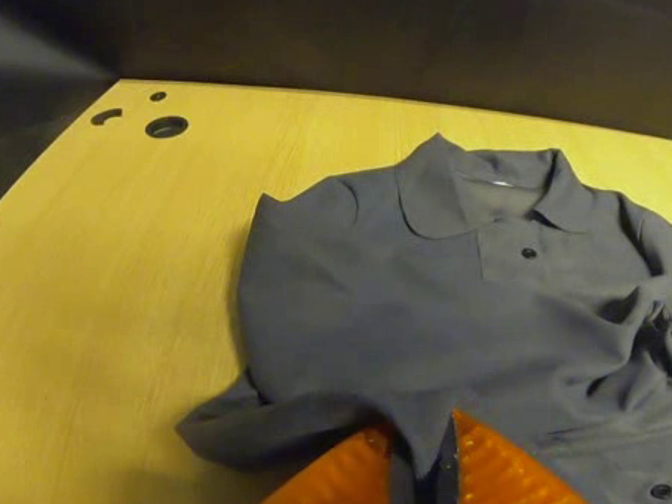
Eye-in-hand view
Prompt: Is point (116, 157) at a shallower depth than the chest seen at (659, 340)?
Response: nope

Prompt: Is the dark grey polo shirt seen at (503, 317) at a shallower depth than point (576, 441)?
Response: nope

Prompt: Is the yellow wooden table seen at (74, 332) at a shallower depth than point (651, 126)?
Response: yep

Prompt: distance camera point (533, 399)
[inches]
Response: 10.3 inches

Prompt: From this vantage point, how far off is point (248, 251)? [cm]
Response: 34.8 centimetres

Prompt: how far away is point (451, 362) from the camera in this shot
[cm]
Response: 29.5 centimetres

